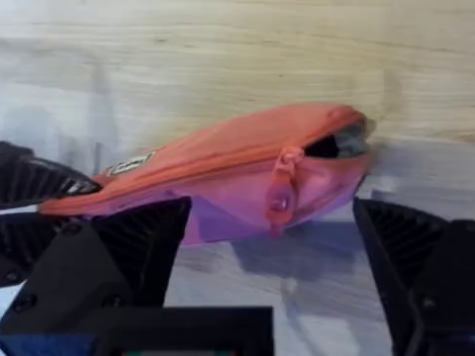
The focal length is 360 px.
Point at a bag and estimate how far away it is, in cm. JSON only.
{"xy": [269, 167], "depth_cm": 20.0}
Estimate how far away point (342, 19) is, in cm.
28.0
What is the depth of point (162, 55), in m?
0.328
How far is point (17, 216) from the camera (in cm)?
23.1
